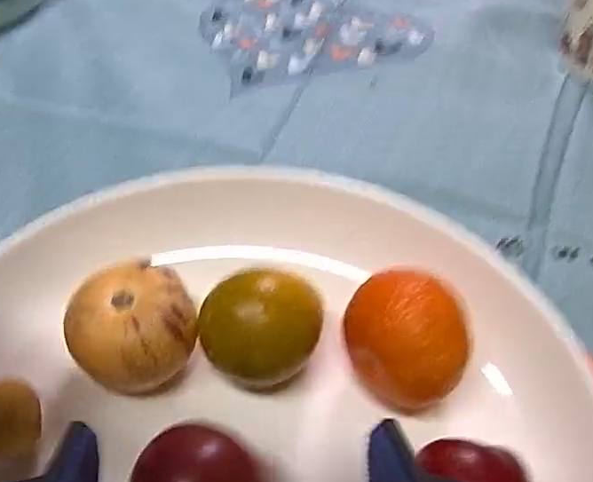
Compute the depth of the point at x=83, y=447 in camera coordinates. (Unit: mm) -> 102
From this vantage point, how far off is the point at x=394, y=370? (Unit: mm) -> 159
What distance is the point at x=478, y=130 from the camera at? (Unit: mm) -> 291
What's the straight distance from the point at x=108, y=151 over to the point at x=83, y=447? (Unit: mm) -> 207
